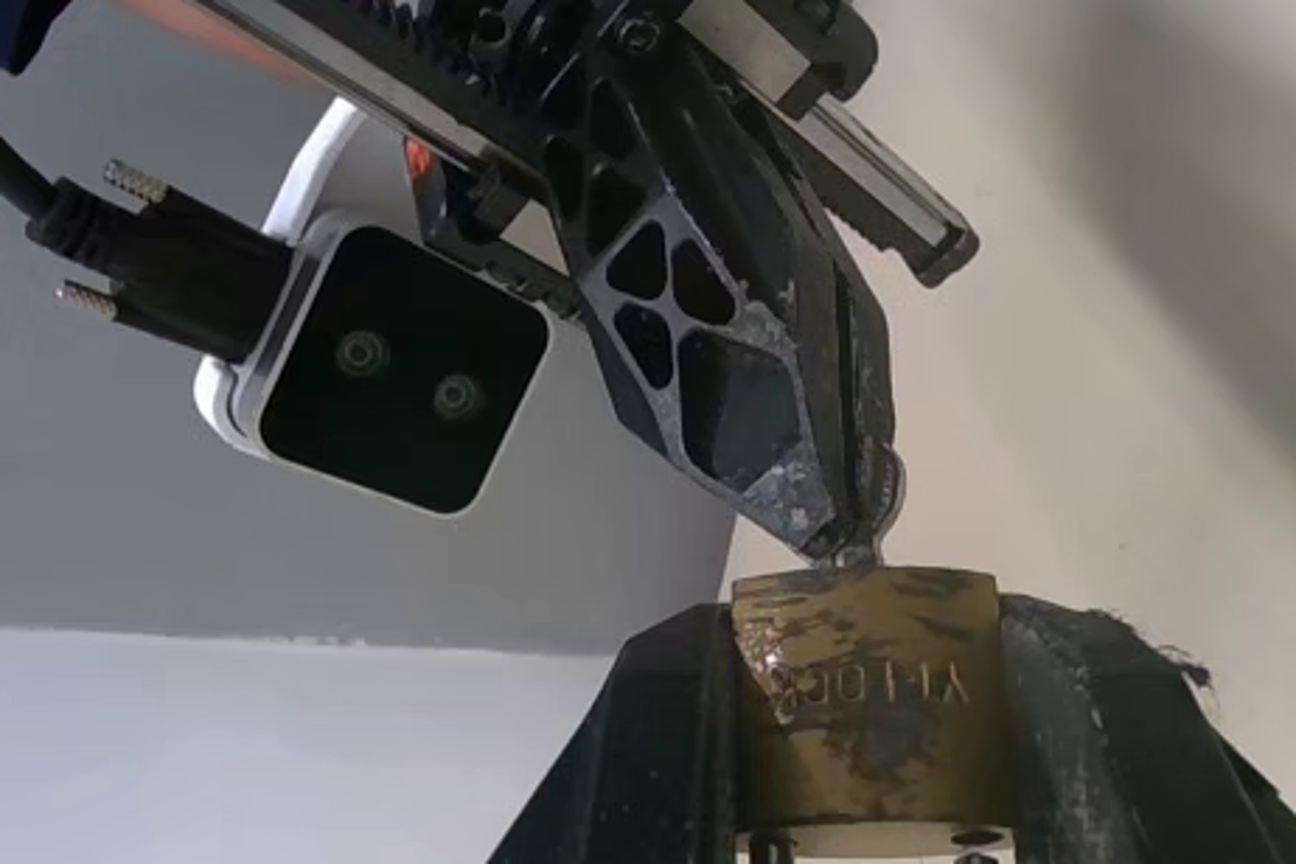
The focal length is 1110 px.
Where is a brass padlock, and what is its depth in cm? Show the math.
Location: (873, 756)
Opposite edges: (747, 715), (1005, 708)
Apparent size = sqrt((1005 - 747)^2 + (715 - 708)^2) = 258 px
Actual size ≈ 2.1 cm
Depth = focal length * actual size / apparent size = 1110 * 2.1 / 258 = 9.0 cm
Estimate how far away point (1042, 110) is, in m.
0.328
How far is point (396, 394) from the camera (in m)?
0.176
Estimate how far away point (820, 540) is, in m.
0.106
